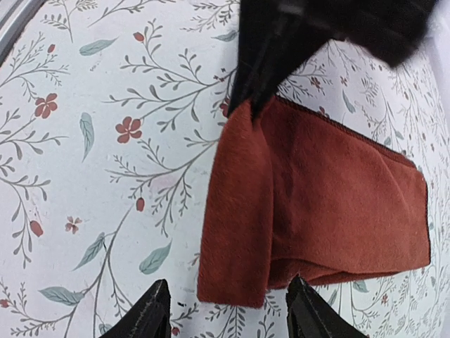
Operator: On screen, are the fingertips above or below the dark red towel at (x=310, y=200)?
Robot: In the picture, the fingertips are below the dark red towel at (x=310, y=200).
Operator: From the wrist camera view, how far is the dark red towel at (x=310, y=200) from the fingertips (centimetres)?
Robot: The gap between the jaw tips and the dark red towel is about 10.4 cm.
